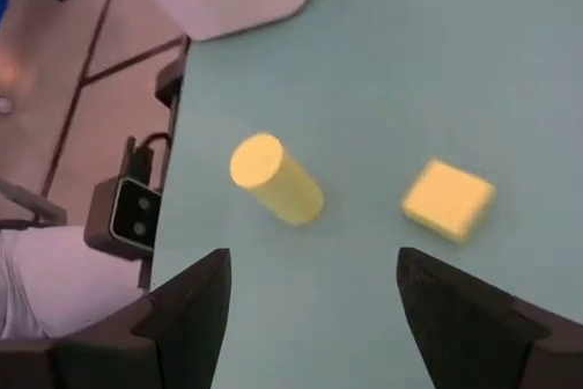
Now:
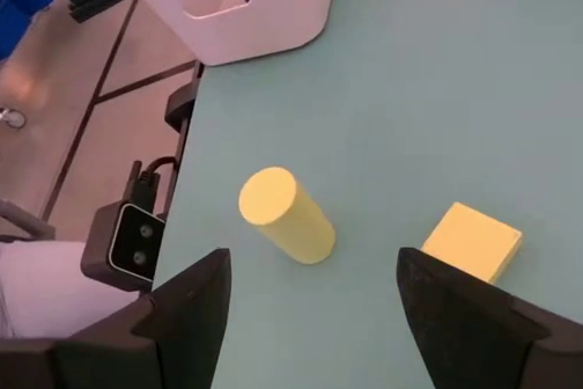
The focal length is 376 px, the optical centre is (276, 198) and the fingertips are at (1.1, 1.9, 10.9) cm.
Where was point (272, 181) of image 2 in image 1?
[259, 148]
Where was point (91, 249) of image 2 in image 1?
[93, 222]
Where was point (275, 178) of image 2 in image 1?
[263, 145]
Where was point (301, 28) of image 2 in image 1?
out of view
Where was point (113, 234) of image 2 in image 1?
[113, 207]
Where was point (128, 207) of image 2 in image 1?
[126, 182]
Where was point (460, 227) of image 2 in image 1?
[438, 183]
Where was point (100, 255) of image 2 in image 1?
[102, 227]
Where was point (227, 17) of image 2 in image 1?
out of view
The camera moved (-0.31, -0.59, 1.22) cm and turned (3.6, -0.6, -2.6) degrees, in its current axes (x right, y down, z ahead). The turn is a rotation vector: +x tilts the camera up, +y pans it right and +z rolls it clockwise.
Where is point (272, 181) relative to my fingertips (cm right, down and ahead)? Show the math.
Match in image 1: (259, 148)
Lens distortion: small
Corrected for the turn = (259, 148) rotated by (-3.6, 0.6, 2.6) degrees = (265, 171)
Parallax in y = 171 - 181 = -10 px
Pixels from centre = 171 - 198 = -27 px
Depth = (focal length · move down - pixels from centre · move ahead) / parallax = (376 · (-0.59) - (-27) · 1.22) / (-10) = (-221.84 - (-32.94)) / (-10) = -188.9 / (-10) = 18.9 cm
Right of the camera = (x - centre x) · depth / focal length = (272 - 276) · 18.9 / 376 = -0.2 cm
Down from the camera = (y - centre y) · depth / focal length = (181 - 198) · 18.9 / 376 = -0.9 cm
From the fingertips = (right, down, depth) - fingertips = (-0.2, -0.9, 18.9) - (1.1, 1.9, 10.9) = (-1.3, -2.8, 8.0) cm
Between the fingers? no
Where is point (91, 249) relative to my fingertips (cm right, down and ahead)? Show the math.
Match in image 1: (93, 222)
Lens distortion: small
Corrected for the turn = (93, 222) rotated by (-3.6, 0.6, 2.6) degrees = (95, 237)
Parallax in y = 237 - 249 = -12 px
Pixels from centre = 237 - 198 = 39 px
Depth = (focal length · move down - pixels from centre · move ahead) / parallax = (376 · (-0.59) - 39 · 1.22) / (-12) = (-221.84 - 47.58) / (-12) = -269.42 / (-12) = 22.5 cm
Right of the camera = (x - centre x) · depth / focal length = (91 - 276) · 22.5 / 376 = -11.1 cm
Down from the camera = (y - centre y) · depth / focal length = (249 - 198) · 22.5 / 376 = 3.1 cm
From the fingertips = (right, down, depth) - fingertips = (-11.1, 3.1, 22.5) - (1.1, 1.9, 10.9) = (-12.2, 1.2, 11.6) cm
Between the fingers? no
